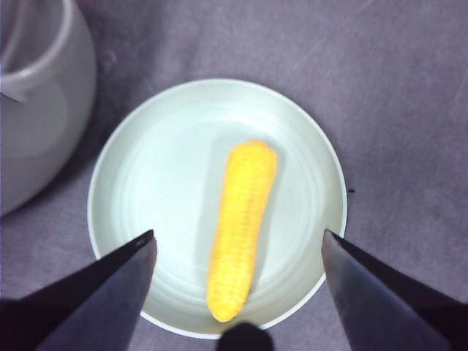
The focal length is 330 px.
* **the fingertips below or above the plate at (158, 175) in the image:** below
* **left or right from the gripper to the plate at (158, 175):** left
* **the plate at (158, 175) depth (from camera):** 28 centimetres
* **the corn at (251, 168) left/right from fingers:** right: 1 centimetre
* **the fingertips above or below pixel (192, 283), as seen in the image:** above
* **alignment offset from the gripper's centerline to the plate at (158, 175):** left: 7 centimetres; down: 3 centimetres
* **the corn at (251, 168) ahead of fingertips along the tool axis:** 12 centimetres
